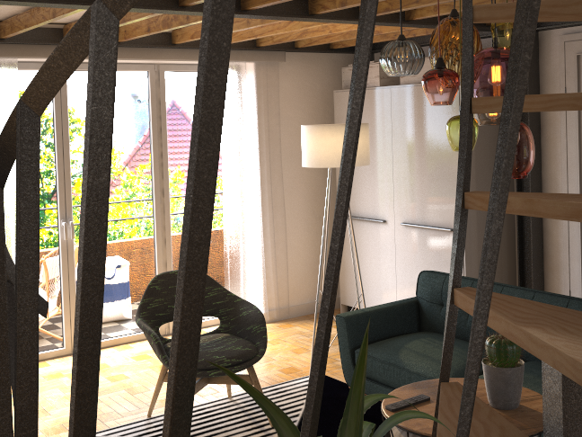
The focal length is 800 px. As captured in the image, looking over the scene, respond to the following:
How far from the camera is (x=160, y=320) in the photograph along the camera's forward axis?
4879 mm

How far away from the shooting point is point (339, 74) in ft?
23.9

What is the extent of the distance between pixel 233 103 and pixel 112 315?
1.96 m

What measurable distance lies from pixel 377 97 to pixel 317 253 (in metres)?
1.60

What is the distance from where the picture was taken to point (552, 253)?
5961 millimetres

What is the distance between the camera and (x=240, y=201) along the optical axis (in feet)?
21.9

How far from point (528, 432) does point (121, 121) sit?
4347 millimetres

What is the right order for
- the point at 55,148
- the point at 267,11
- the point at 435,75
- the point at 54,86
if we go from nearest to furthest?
the point at 54,86 → the point at 435,75 → the point at 267,11 → the point at 55,148

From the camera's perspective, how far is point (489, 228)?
3.24 ft

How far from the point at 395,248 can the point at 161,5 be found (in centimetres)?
315

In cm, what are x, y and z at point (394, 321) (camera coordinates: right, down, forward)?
(64, 63, 497)

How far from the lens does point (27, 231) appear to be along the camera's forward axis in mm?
1327

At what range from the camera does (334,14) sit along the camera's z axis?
4787 mm

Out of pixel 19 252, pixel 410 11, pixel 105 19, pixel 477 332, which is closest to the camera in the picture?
pixel 477 332

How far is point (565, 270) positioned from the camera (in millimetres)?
5850

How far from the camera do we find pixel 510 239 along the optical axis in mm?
6194

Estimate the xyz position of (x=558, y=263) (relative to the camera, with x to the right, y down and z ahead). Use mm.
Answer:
(1979, 332, 5932)

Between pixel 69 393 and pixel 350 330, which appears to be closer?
pixel 350 330

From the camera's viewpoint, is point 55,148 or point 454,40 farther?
point 55,148

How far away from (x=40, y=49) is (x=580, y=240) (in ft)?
13.4

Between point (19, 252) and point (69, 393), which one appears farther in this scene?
point (69, 393)

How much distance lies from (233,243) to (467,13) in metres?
4.94

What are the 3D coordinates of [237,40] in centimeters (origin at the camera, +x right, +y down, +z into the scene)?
(-42, -138, 610)
